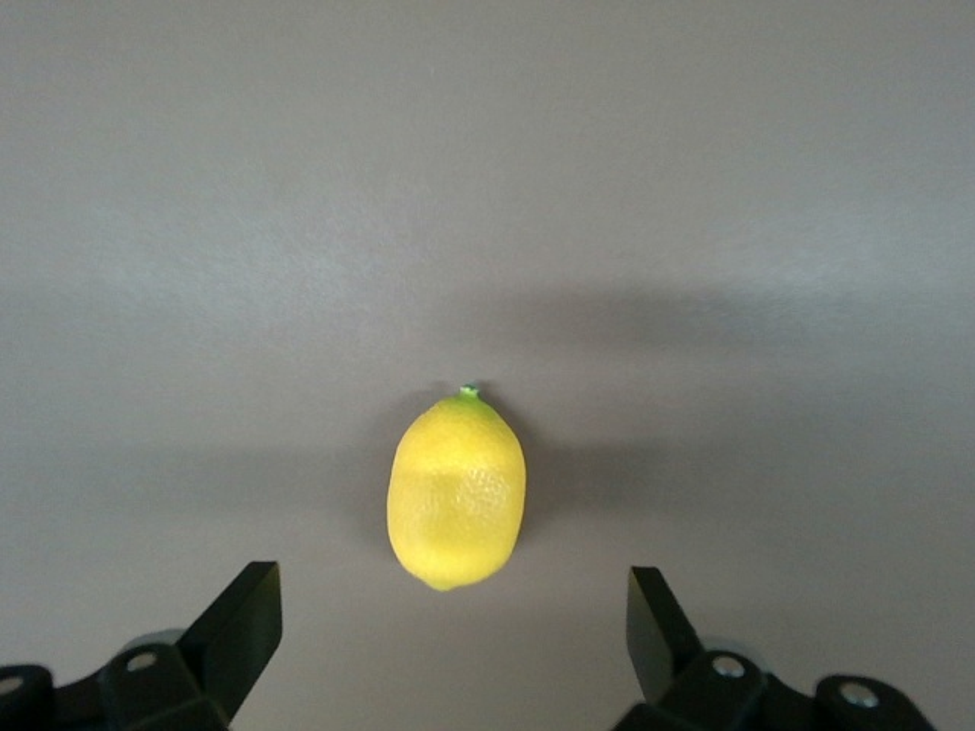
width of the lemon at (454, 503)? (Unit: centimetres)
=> Close to 5.9cm.
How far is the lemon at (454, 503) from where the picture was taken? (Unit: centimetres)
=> I'd say 24.6cm.
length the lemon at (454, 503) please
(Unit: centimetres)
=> It's about 8.5cm long.
